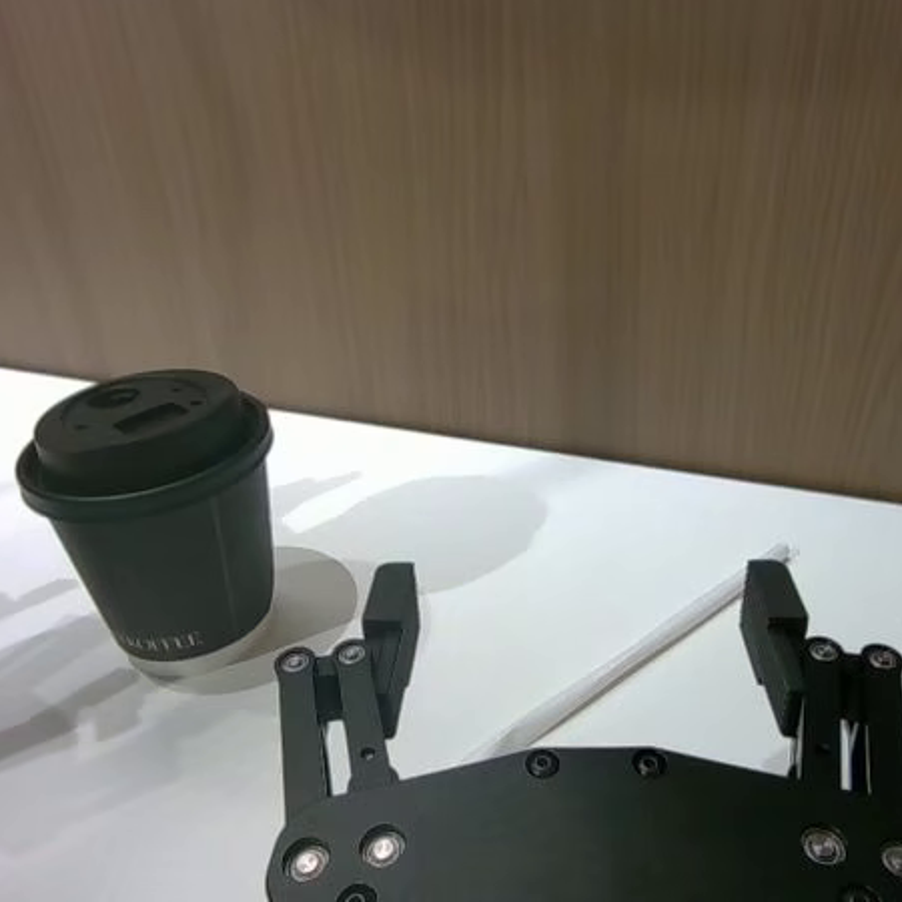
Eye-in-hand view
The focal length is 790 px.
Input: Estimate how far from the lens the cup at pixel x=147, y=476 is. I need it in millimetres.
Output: 265
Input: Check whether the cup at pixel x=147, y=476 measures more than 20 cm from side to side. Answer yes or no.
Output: no
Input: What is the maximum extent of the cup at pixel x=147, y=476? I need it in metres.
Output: 0.118
